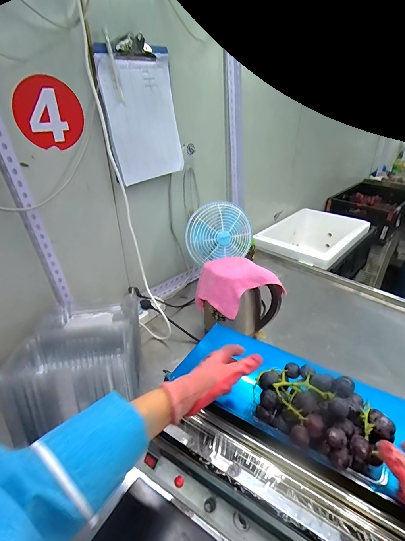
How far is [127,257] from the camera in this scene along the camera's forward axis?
901 mm

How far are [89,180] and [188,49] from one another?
0.46m

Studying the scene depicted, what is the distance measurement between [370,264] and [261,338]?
1513 mm

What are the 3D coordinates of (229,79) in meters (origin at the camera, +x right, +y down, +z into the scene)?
(0.084, -0.598, 0.920)

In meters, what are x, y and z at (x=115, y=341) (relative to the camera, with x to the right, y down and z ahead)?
(-0.184, 0.152, 0.622)

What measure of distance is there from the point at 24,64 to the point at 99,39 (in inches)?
6.50

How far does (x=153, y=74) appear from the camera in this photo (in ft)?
2.38

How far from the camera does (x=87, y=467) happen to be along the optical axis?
28.2cm

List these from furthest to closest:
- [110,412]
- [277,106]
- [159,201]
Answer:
[277,106] > [159,201] > [110,412]

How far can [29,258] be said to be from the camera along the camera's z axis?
65.3 cm

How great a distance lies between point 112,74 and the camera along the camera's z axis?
0.65 metres

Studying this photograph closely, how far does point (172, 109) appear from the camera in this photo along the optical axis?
0.80 m

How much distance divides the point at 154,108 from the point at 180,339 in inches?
24.52

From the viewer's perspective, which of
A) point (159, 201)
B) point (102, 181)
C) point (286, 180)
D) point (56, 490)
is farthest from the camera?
point (286, 180)

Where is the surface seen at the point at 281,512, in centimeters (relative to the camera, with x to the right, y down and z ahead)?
(9.2, 28.1, 34.0)

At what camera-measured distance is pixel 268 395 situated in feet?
1.35

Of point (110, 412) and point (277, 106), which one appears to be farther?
point (277, 106)

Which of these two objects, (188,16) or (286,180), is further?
(286,180)

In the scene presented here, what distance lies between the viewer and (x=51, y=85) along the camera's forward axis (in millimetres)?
585

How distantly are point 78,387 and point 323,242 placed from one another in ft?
4.66

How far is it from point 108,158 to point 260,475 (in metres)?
0.70

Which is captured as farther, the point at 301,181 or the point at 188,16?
the point at 301,181

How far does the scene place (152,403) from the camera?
0.34 meters
